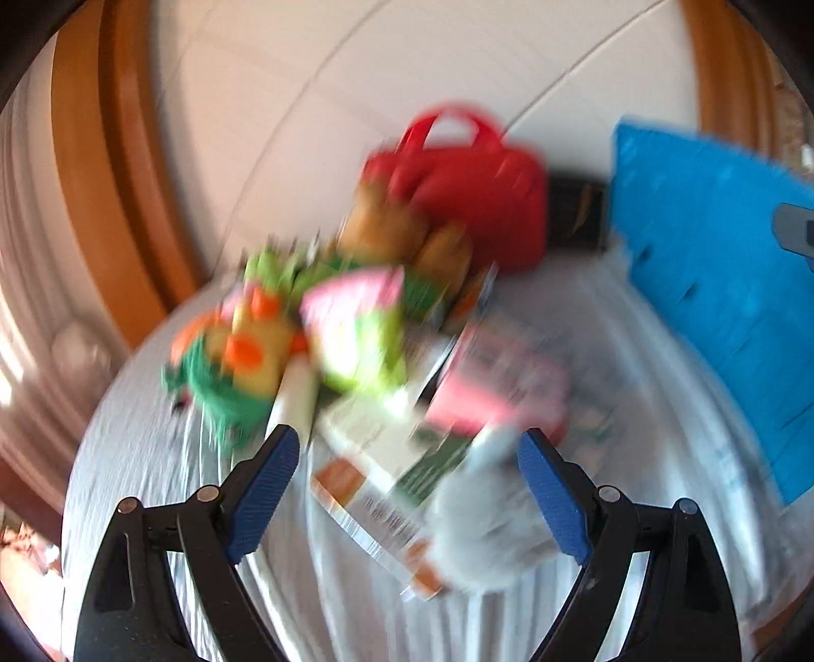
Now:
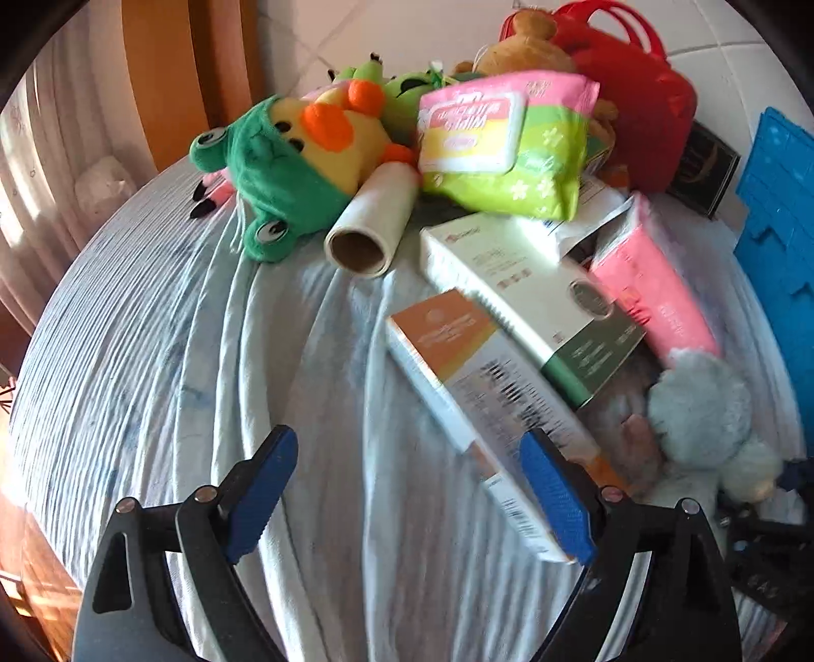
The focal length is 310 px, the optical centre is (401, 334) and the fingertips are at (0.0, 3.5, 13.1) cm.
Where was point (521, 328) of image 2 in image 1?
[378, 470]
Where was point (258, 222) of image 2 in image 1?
[222, 424]
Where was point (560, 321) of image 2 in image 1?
[403, 458]
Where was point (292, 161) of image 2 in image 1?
[229, 391]
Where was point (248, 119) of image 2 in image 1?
[193, 356]
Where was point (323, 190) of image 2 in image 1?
[254, 403]
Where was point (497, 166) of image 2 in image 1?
[352, 362]
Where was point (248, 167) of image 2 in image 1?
[203, 393]
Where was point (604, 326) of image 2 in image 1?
[438, 451]
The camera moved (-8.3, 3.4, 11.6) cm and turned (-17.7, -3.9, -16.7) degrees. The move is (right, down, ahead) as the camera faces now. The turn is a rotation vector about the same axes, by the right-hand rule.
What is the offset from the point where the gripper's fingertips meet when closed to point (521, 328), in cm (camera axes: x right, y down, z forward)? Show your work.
Match in image 1: (378, 470)
Lens distortion: too large to triangulate
Depth: about 16.6 cm
Right of the camera: about 6.8 cm
Down from the camera: about -0.3 cm
From the fingertips = (right, down, depth) - fingertips = (6.8, -0.3, 16.6) - (0.0, 3.5, 13.1) = (6.8, -3.8, 3.5) cm
Is that point where the fingertips would close? no
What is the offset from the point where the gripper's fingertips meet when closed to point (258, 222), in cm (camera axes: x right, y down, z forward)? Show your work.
Match in image 1: (222, 424)
Lens distortion: too large to triangulate
Depth: about 21.1 cm
Right of the camera: about -11.1 cm
Down from the camera: about -8.7 cm
From the fingertips = (right, down, depth) - fingertips = (-11.1, -8.7, 21.1) - (0.0, 3.5, 13.1) = (-11.1, -12.2, 8.0) cm
Is that point where the fingertips would close? no
